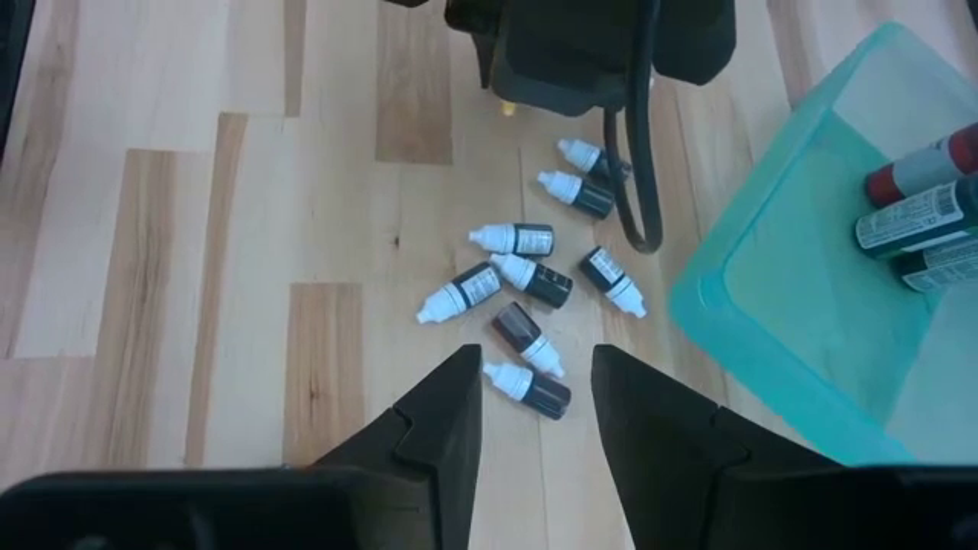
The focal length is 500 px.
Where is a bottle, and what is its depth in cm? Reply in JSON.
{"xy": [602, 269], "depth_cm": 28.7}
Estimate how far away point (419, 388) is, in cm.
8.2
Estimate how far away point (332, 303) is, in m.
0.267
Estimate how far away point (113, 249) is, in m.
0.250
